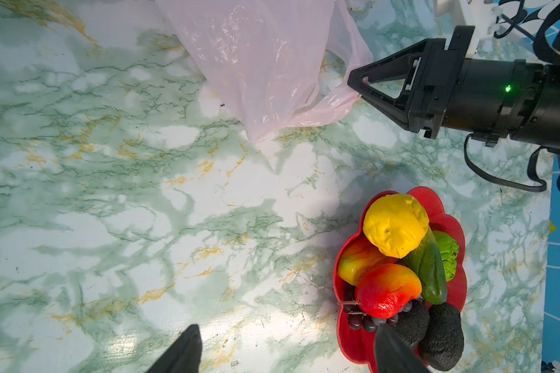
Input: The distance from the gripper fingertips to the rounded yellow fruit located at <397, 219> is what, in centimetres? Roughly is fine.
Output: 22 cm.
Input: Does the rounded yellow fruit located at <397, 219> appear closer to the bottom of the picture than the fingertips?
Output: No.
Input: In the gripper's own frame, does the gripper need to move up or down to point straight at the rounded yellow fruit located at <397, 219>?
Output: Down.
